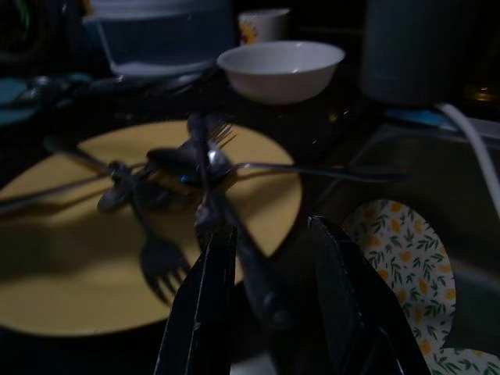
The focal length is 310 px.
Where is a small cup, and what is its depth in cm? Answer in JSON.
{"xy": [262, 25], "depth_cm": 48.1}
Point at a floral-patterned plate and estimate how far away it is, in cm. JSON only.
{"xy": [398, 242], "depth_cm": 38.2}
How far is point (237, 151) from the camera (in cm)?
26.4
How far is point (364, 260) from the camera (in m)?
0.084
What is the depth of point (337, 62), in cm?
35.1
